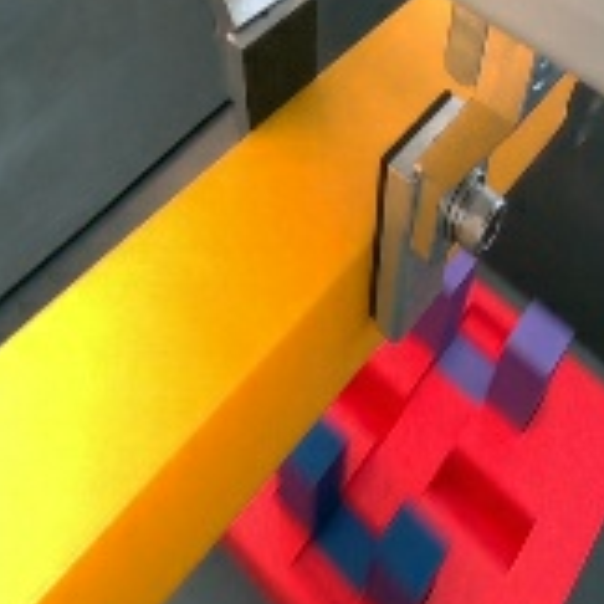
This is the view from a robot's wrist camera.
Seen from the camera, of the spot at (42, 188) and the red board near (527, 576) the further one is the spot at (42, 188).
Seen from the camera, of the spot at (151, 564) and the spot at (277, 13) the further one is the spot at (277, 13).
Seen from the camera, of the spot at (438, 512) and the spot at (423, 154) the further one is the spot at (438, 512).
The estimated depth of the spot at (91, 497) from the camera is 9.7 cm.
The depth of the spot at (520, 83) is 10.9 cm.
As the crow flies, the spot at (42, 188) to the red board near (527, 576) is 45.6 cm.
